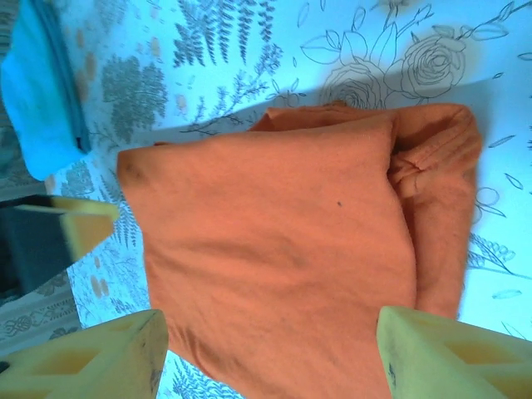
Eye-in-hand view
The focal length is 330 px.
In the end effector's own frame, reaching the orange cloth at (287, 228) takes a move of 1 cm right, 3 cm down and 10 cm forward.
